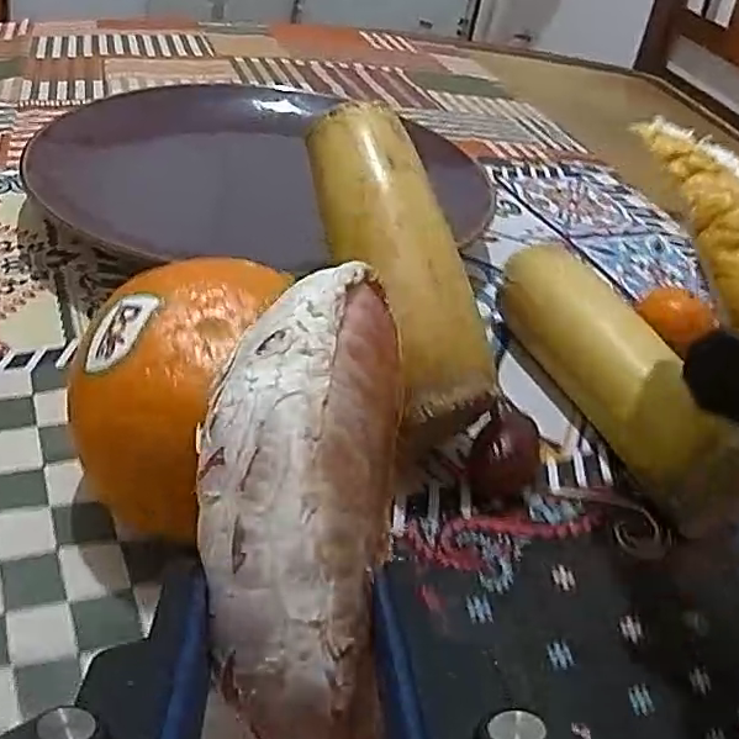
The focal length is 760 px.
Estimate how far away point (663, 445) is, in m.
0.196
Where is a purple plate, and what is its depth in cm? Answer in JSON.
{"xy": [195, 168], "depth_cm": 32.6}
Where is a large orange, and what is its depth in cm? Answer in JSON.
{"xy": [147, 363], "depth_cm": 15.2}
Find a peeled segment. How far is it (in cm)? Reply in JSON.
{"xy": [297, 441], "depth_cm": 11.8}
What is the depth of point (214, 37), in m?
1.183
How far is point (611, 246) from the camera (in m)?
0.347
